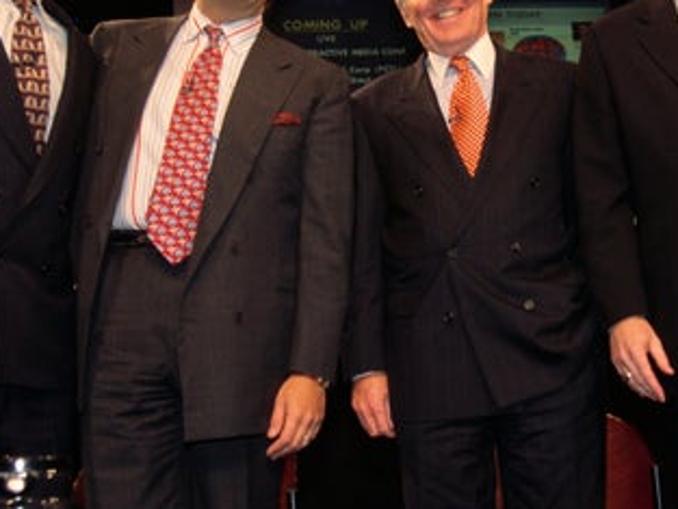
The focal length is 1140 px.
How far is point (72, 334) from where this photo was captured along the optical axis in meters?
2.23

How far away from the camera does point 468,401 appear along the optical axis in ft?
6.96

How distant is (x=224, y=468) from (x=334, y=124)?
0.70 meters

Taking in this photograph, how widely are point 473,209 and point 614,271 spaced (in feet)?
1.07

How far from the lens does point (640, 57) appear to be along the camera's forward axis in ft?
7.02

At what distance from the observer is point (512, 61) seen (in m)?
2.39

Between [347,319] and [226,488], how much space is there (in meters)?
0.41

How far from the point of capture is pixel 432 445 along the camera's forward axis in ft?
7.03

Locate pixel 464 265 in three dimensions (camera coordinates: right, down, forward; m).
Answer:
(0.24, 0.02, 2.19)

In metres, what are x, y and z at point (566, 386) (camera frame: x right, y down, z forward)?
(0.43, 0.25, 2.12)

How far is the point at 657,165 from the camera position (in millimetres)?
2049

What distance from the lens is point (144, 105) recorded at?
2.36 metres

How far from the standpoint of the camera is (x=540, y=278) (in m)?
2.18

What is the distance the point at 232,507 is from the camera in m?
2.11

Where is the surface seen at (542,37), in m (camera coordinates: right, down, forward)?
(0.85, -0.91, 4.72)

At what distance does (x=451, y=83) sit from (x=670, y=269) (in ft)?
2.20

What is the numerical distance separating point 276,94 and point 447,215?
42 cm

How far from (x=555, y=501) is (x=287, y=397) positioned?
526 millimetres
